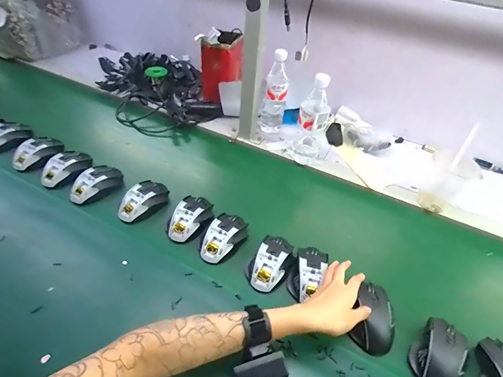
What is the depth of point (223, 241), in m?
0.603
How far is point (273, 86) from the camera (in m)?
0.833
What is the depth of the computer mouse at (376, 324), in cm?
51.7
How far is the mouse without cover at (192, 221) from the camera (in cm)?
64.3
